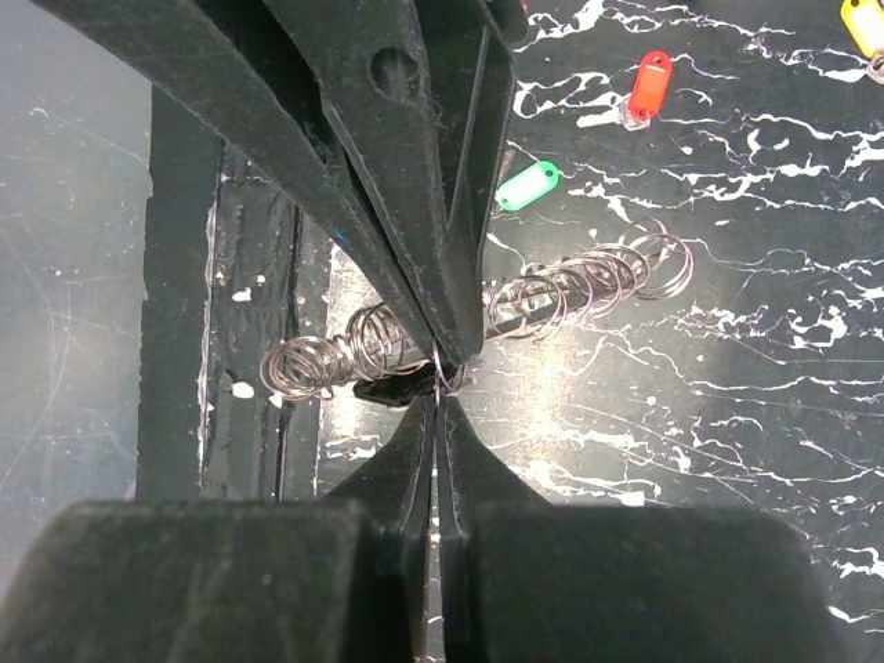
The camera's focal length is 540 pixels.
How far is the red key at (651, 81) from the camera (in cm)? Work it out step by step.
Physical span ≈ 5.1 cm
Endpoints: (640, 119), (661, 51)
Span in pixels = √((661 − 640)² + (119 − 51)²) = 71 px
Distance = focal length × physical span / span in pixels = 540 × 5.1 / 71 = 38.8 cm
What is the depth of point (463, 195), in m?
0.12
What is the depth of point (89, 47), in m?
0.42
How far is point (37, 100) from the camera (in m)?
0.42
